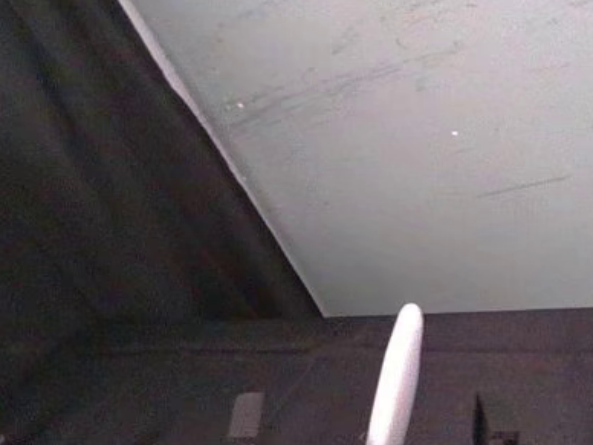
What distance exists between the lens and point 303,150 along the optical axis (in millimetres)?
905

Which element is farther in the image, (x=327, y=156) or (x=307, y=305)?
(x=307, y=305)

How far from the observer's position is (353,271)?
3.326ft

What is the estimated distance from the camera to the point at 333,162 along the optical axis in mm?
885

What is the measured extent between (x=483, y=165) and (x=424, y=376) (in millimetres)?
391

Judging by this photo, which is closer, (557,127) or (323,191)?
(557,127)

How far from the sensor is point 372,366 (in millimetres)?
474

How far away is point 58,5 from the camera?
2.915 feet

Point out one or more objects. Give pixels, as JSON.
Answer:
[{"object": "handle", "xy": [390, 427]}]

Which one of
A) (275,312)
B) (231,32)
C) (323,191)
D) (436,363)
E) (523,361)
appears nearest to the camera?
(523,361)

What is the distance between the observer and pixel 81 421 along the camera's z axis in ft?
2.117

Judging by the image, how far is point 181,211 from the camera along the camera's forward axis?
1.022 meters

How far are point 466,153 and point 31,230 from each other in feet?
2.075

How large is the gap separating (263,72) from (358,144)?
170 mm

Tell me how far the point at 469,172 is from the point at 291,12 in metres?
0.306

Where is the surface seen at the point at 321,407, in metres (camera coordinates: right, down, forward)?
(0.020, 0.142, 0.469)

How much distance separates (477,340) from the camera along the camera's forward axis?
0.419 metres

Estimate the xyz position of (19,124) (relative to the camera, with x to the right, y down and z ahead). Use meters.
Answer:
(-0.401, -0.143, 0.885)
